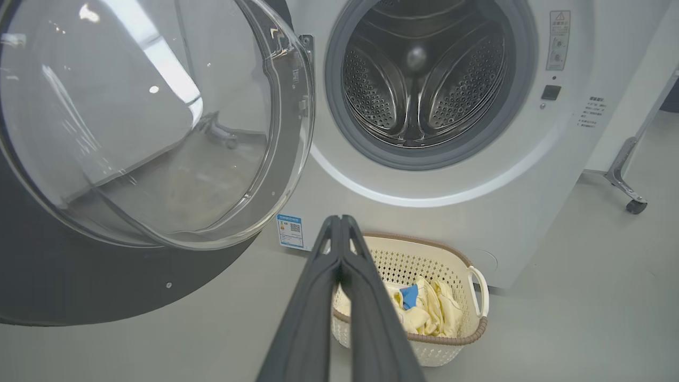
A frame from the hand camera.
Judging by eye, point <447, 45> is 16.2 inches from the camera.
The distance separating point <447, 45> and point <601, 315> is roughly 28.0 inches.
The camera is separated from point <503, 140> by 18.0 inches.
As the crow flies, point <383, 70> to point <575, 269> is 30.0 inches.
Seen from the camera, point <601, 315> lies further off than point <383, 70> by about 5.1 inches.
From the lens, point <572, 144> is about 16.4 inches away.
The estimated depth of point <389, 196> from the camera is 22.6 inches.
Point <503, 140> and point <572, 144> are 3.9 inches apart.
